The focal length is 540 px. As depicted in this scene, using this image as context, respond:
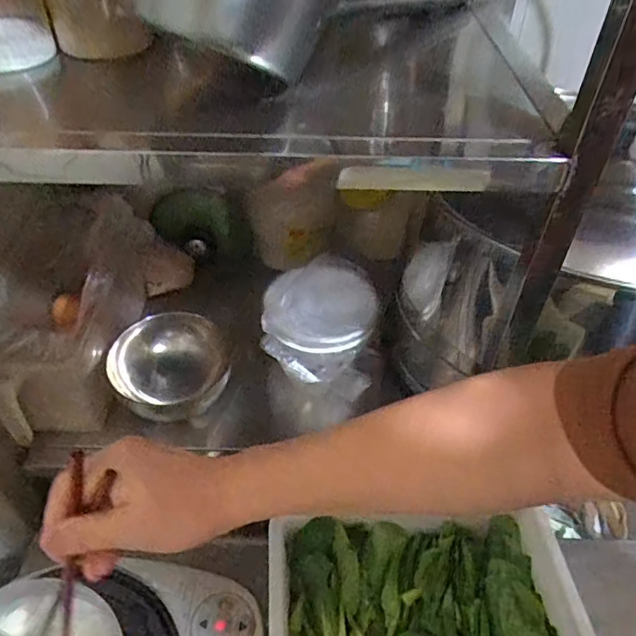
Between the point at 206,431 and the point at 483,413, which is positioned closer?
the point at 483,413

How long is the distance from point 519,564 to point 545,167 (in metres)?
0.44

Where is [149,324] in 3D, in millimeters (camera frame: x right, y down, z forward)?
(-215, 8, 685)

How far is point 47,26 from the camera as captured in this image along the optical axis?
18.33 inches

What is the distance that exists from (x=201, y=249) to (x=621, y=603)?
2.412ft

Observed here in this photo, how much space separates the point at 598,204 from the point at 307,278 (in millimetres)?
361

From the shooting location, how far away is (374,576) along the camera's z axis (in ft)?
1.90

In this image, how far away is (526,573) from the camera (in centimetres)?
58.3

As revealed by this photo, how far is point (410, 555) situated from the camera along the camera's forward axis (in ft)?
1.97

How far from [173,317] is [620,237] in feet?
1.68

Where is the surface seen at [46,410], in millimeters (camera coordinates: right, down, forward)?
(-317, 108, 629)

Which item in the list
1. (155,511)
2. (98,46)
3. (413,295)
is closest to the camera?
(155,511)

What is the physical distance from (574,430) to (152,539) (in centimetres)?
27.9

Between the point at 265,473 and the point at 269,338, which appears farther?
the point at 269,338

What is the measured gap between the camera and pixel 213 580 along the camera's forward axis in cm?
58.8

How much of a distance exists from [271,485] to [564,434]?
195 millimetres

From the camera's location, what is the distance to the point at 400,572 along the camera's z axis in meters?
0.59

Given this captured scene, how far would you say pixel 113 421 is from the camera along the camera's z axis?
0.65 m

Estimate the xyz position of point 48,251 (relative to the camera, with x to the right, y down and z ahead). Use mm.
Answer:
(-364, -89, 725)

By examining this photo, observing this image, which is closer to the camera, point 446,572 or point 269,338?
point 446,572

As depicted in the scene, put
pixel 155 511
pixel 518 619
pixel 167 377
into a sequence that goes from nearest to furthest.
pixel 155 511 → pixel 518 619 → pixel 167 377

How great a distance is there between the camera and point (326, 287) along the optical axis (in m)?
0.72

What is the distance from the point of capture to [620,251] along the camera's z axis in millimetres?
478
